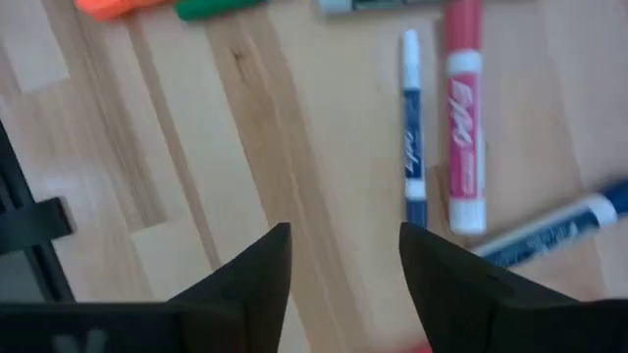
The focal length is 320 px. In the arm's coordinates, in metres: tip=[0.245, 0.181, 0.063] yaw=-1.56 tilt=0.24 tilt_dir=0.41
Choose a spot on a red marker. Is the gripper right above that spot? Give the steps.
Red marker: pixel (463, 147)
Going straight down, the gripper lands at: (346, 192)
Gap right in the image ≈ 0.060 m
Gap up in the image ≈ 0.027 m
Image right, in the arm's axes = (cos(yaw), sin(yaw)) = (cos(-1.56), sin(-1.56)) = (0.011, -1.000)
Image up, in the arm's axes = (-sin(yaw), cos(yaw)) = (1.000, 0.011)
Move = gap right * image right + gap up * image up = 0.060 * (0.011, -1.000) + 0.027 * (1.000, 0.011) = (0.028, -0.060) m
Target = tip + move = (0.245, 0.181) + (0.028, -0.060) = (0.273, 0.121) m
Distance to move = sqrt(0.028^2 + (-0.060)^2) = 0.066 m
Lined up (within 0.02 m)? 0.066 >= 0.02, so no
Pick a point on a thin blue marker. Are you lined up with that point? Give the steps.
Thin blue marker: pixel (412, 137)
Going straight down, the gripper lands at: (346, 192)
Gap right in the image ≈ 0.034 m
Gap up in the image ≈ 0.032 m
Image right, in the arm's axes = (cos(yaw), sin(yaw)) = (cos(-1.56), sin(-1.56)) = (0.011, -1.000)
Image up, in the arm's axes = (-sin(yaw), cos(yaw)) = (1.000, 0.011)
Move = gap right * image right + gap up * image up = 0.034 * (0.011, -1.000) + 0.032 * (1.000, 0.011) = (0.032, -0.034) m
Target = tip + move = (0.245, 0.181) + (0.032, -0.034) = (0.277, 0.147) m
Distance to move = sqrt(0.032^2 + (-0.034)^2) = 0.047 m
Lined up (within 0.02 m)? 0.047 >= 0.02, so no
